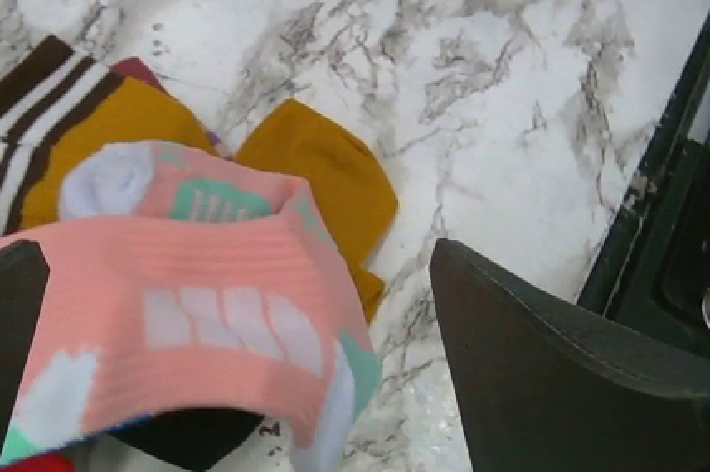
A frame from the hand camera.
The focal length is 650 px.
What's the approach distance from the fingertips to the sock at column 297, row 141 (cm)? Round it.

15

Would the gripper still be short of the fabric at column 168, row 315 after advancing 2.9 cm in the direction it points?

No.

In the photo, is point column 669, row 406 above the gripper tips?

No.

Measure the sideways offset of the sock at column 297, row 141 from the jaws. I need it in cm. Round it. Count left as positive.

-2

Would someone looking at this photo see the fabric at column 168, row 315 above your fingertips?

No.

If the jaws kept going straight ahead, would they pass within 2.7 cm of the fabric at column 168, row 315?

No.

